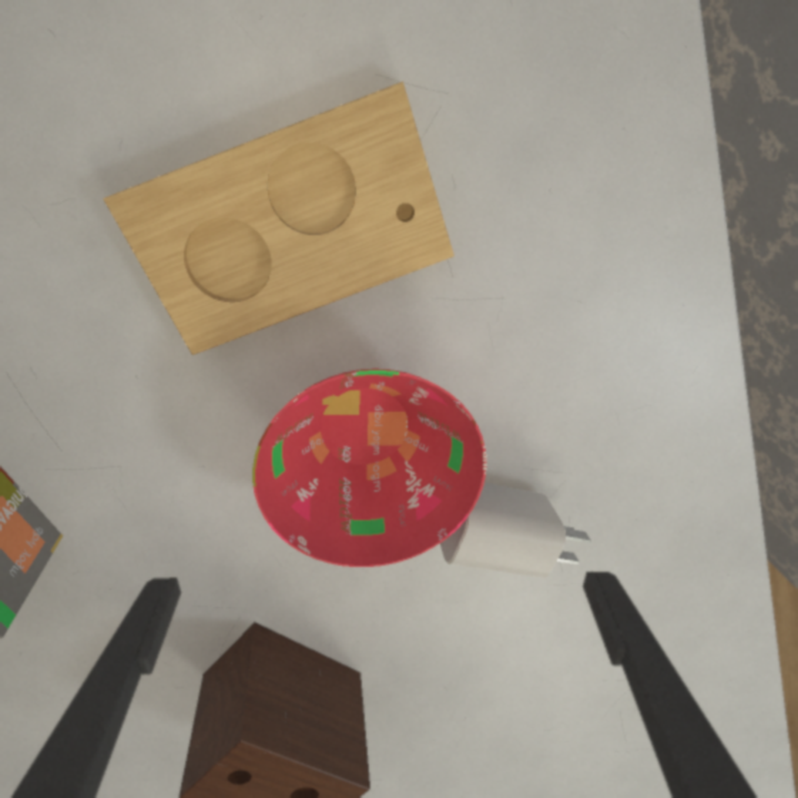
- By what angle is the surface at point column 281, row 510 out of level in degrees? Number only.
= 65
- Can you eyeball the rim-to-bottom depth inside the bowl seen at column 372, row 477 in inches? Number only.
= 1.5
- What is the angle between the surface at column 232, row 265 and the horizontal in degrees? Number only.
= 0
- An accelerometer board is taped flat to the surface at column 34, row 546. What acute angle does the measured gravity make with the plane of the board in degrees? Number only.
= 0
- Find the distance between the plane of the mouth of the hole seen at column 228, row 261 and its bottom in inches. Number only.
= 0.2
